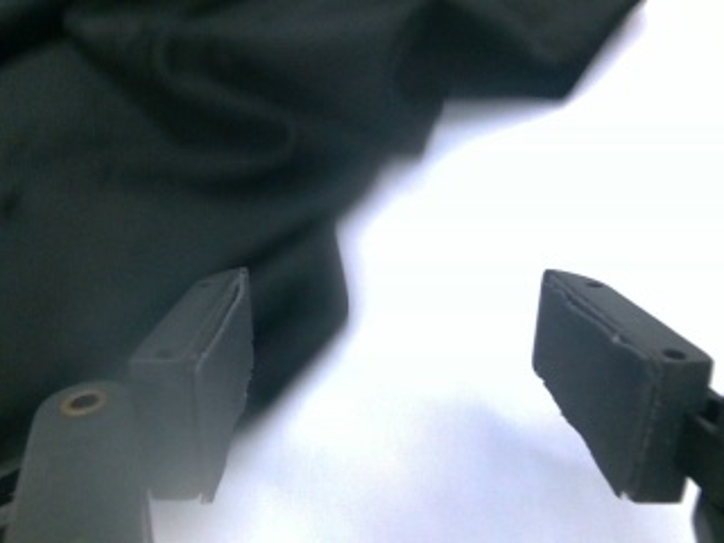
Of the spot at pixel column 322, row 39 and the spot at pixel column 433, row 521, the more distant from the viewpoint is the spot at pixel column 322, row 39.
